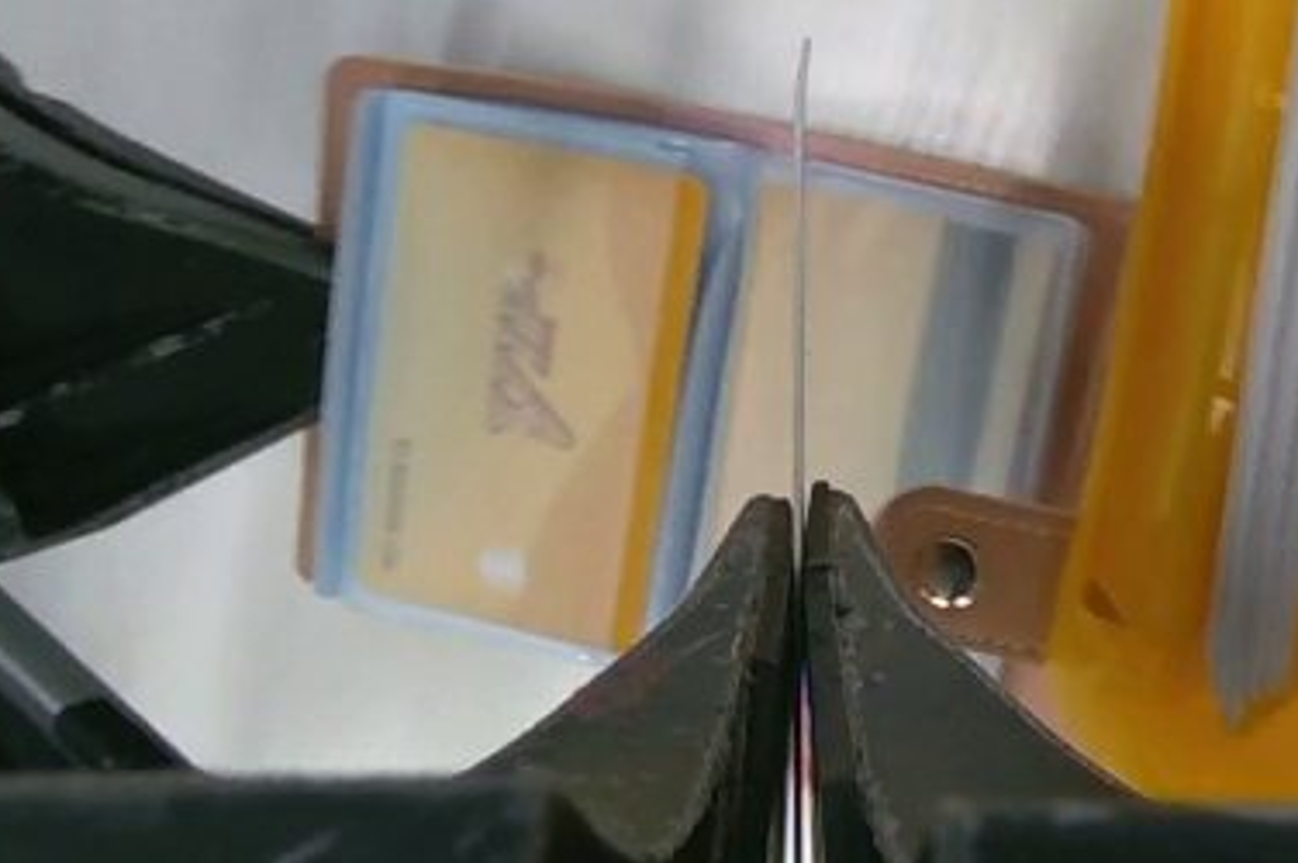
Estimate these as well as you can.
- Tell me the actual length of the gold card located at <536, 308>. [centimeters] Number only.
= 8.2
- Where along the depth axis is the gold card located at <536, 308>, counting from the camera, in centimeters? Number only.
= 22.5
